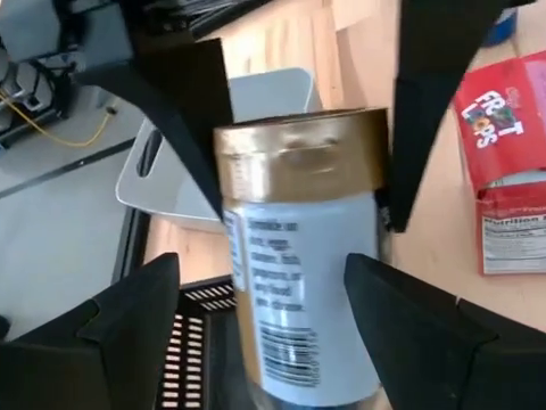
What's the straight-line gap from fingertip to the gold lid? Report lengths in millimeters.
35 mm

